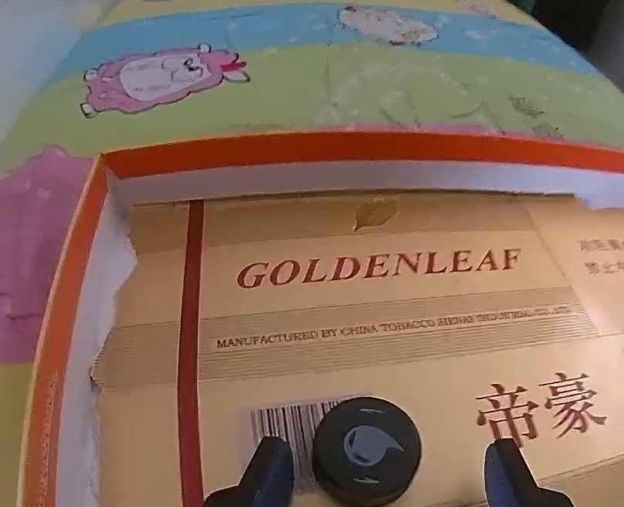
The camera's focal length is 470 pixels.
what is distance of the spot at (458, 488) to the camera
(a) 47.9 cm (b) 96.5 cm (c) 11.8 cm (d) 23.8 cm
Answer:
c
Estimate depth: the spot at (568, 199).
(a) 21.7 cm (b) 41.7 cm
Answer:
a
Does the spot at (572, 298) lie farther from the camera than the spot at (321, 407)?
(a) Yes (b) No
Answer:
a
